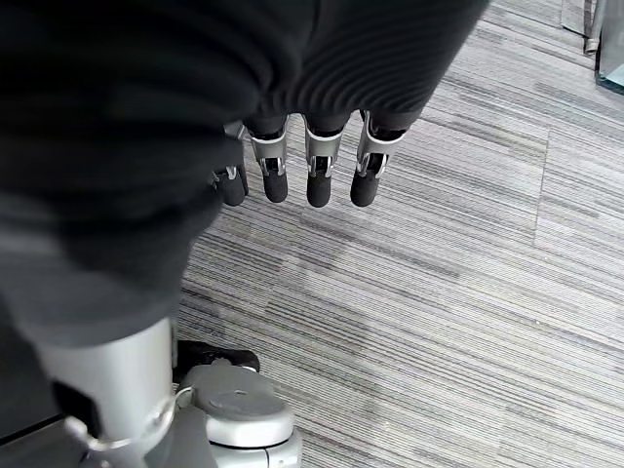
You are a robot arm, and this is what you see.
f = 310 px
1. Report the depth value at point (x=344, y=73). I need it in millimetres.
approximately 65 millimeters
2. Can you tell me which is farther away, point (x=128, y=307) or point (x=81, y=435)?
point (x=81, y=435)
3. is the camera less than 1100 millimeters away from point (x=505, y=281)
yes
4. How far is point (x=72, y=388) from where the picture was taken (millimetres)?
approximately 122 millimeters
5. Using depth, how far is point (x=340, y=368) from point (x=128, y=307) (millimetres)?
approximately 500 millimeters
